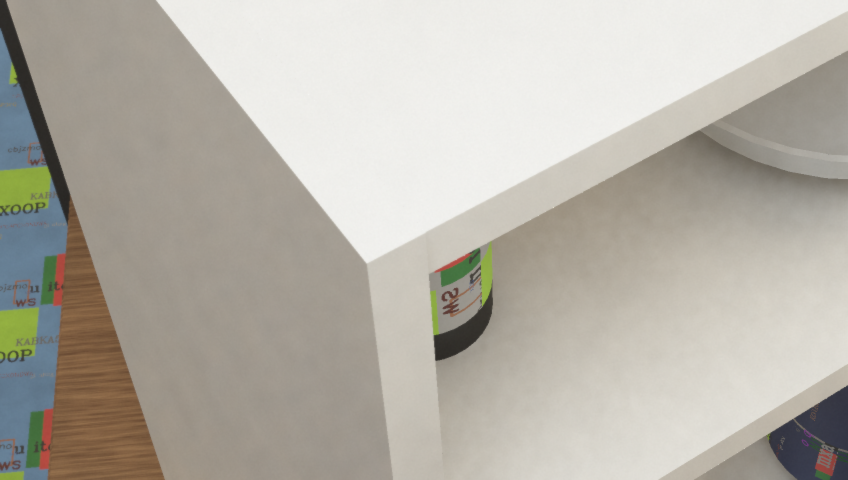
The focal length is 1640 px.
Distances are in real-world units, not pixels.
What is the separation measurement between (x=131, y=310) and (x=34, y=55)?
0.429ft

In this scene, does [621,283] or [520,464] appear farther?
[621,283]

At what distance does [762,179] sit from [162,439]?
0.347 meters

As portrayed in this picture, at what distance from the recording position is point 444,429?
532mm

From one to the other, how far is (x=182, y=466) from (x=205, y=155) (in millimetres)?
373

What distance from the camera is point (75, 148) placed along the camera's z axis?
2.045 feet

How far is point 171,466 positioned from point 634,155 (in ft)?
1.607

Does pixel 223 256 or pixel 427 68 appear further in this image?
pixel 223 256

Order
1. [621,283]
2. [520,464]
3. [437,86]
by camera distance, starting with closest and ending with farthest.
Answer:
1. [437,86]
2. [520,464]
3. [621,283]

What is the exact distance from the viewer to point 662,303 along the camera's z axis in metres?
0.560

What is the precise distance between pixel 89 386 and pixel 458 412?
0.510 m

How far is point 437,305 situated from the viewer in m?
0.526

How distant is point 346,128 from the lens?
1.235 ft

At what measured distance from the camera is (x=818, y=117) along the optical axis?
0.605 meters

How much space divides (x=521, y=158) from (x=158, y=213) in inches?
7.86

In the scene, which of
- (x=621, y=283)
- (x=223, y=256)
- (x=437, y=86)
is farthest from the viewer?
(x=621, y=283)

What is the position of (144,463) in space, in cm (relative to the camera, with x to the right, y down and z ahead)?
(-16.4, 13.1, 96.2)

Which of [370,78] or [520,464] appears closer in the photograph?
[370,78]

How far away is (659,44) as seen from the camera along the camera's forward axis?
0.389 metres

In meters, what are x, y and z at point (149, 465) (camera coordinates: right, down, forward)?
(-0.161, 0.132, 0.961)

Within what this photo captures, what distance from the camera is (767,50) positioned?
1.265 feet

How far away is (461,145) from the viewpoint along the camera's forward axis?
1.219 feet

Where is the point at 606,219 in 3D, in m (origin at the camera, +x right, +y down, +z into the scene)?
(0.065, -0.007, 0.584)
